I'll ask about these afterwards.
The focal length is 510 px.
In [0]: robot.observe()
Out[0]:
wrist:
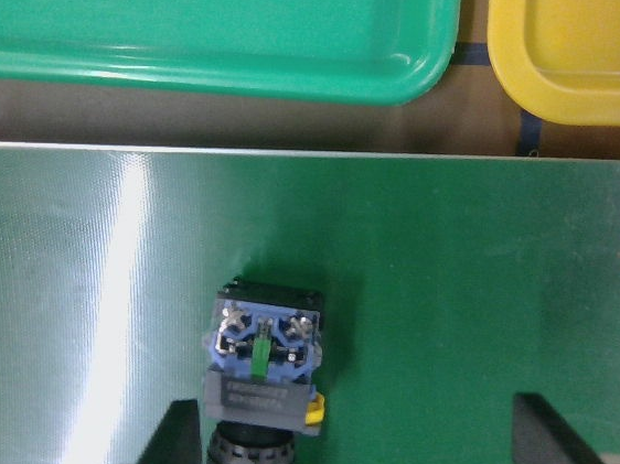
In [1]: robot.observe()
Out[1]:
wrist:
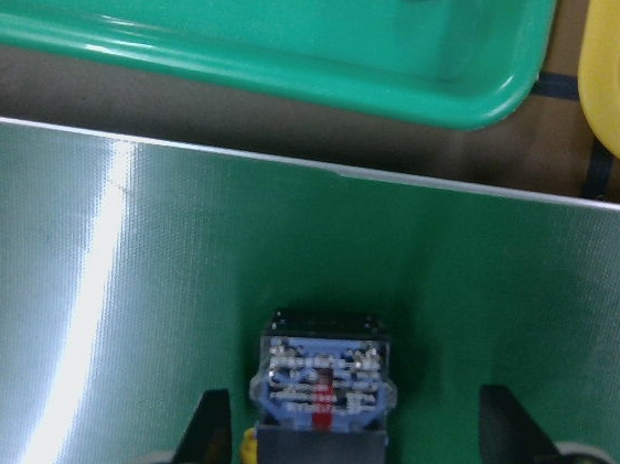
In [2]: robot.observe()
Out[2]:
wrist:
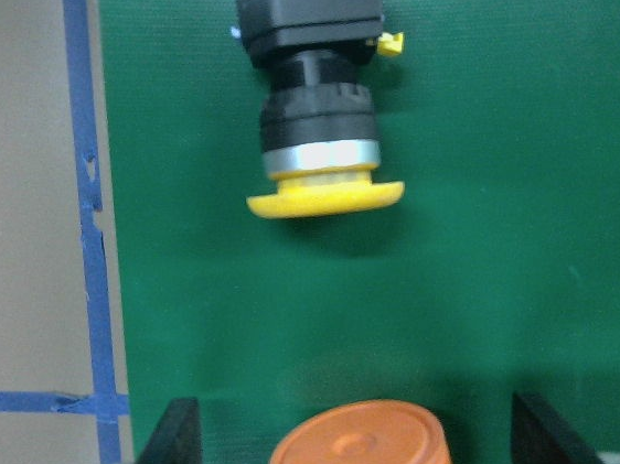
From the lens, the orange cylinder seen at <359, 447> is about 133 millimetres away.
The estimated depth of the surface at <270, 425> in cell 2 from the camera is 154 millimetres.
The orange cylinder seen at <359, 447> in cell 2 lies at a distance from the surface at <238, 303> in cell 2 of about 51 millimetres.
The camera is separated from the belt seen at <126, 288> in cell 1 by 153 millimetres.
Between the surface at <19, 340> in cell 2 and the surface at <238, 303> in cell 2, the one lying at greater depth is the surface at <19, 340> in cell 2.
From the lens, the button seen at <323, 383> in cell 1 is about 137 millimetres away.
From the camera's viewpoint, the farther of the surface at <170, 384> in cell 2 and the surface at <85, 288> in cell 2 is the surface at <85, 288> in cell 2.
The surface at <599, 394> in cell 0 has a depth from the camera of 179 millimetres.
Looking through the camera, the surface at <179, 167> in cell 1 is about 147 millimetres away.
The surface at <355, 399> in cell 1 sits 137 millimetres from the camera.
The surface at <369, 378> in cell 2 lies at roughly 150 millimetres from the camera.
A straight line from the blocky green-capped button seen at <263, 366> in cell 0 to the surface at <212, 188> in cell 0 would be 61 millimetres long.
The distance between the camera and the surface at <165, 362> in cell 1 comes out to 156 millimetres.
